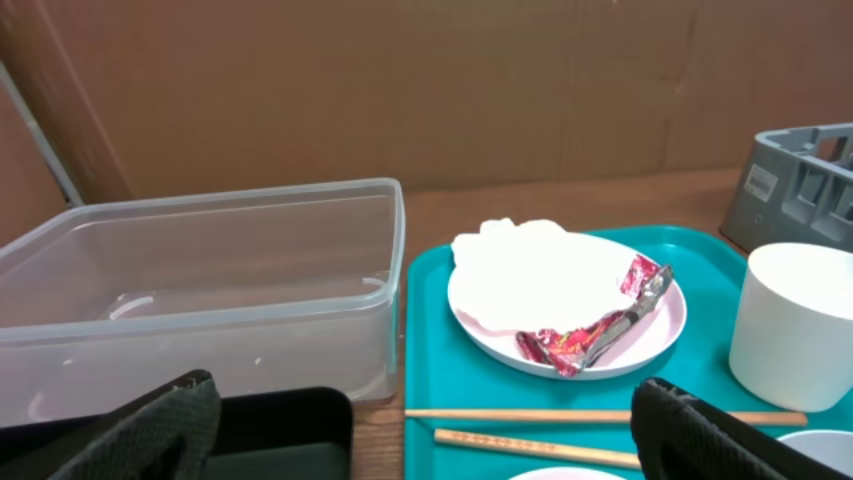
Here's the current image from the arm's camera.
### If we cropped this photo down to only its left half, would the part of the plate at [647, 340] still be in it?
No.

### Were the photo printed and hung upside down on a wall, which of the red wrapper at [564, 347] or the chopstick at [487, 442] would be seen nearer the floor?
The red wrapper.

